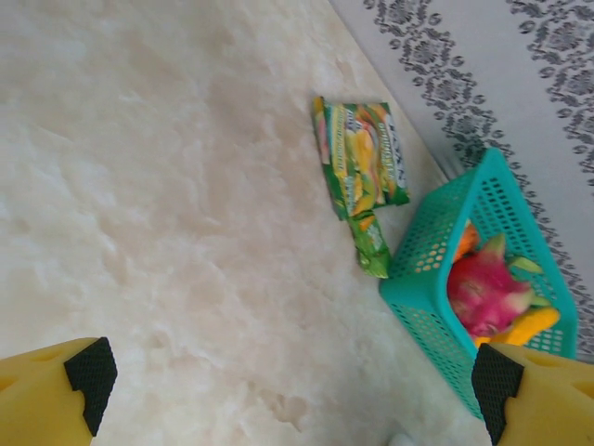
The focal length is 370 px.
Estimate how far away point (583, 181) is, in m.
0.49
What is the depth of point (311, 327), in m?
0.37
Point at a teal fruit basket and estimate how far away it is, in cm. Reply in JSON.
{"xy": [435, 280], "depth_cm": 34.5}
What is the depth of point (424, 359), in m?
0.49
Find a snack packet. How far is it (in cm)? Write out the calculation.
Location: (360, 168)
Edges: (349, 103), (387, 277)
Apparent size = sqrt((387 - 349)**2 + (277 - 103)**2) = 178 px
Real size ~ 20.7 cm
Depth = focal length * real size / apparent size = 370 * 20.7 / 178 = 43.0 cm
